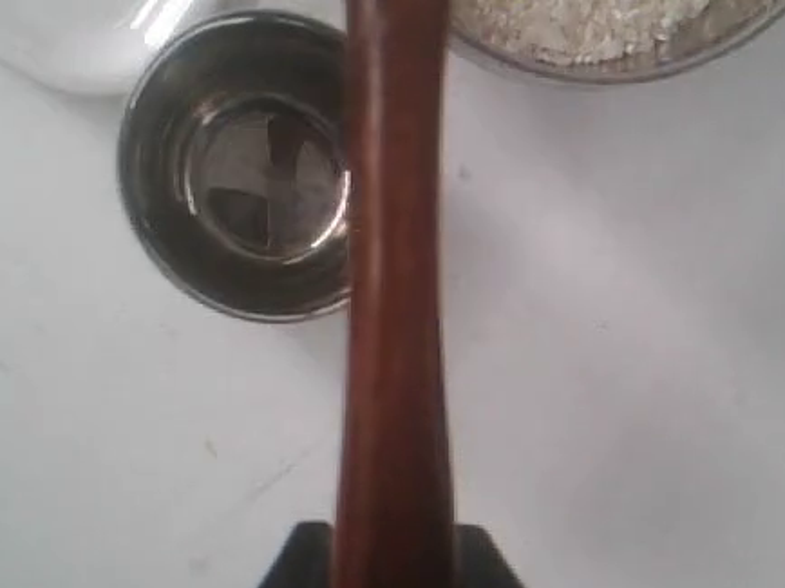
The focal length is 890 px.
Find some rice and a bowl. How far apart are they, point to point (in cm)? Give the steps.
Rice: pixel (554, 31), depth ≈ 24.2 cm
Bowl: pixel (232, 163), depth ≈ 25.8 cm
Gap across the image ≈ 9.5 cm
Depth gap = 25.8 - 24.2 = 1.6 cm
Distance = √(gap across the image² + depth gap²) = √(9.5² + 1.6²) = 9.6 cm
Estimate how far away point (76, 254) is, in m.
0.277
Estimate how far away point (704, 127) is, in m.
0.302
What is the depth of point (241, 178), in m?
0.260
